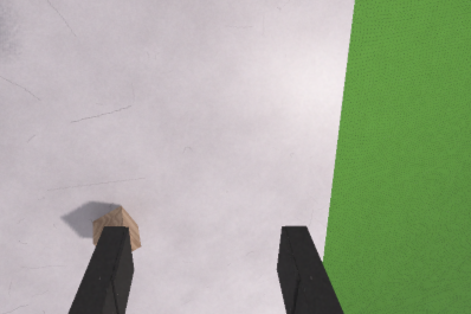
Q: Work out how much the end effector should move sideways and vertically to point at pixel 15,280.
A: Correction is 13.8 centimeters left and 11.5 centimeters down.
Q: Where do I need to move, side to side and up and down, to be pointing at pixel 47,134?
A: The offset is 9.5 centimeters left and 0.1 centimeters up.
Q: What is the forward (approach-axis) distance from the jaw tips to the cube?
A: Still 8.9 centimeters.
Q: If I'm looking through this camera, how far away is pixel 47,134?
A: Its depth is about 22.0 centimeters.
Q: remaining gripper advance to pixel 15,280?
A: Roughly 8.2 centimeters.
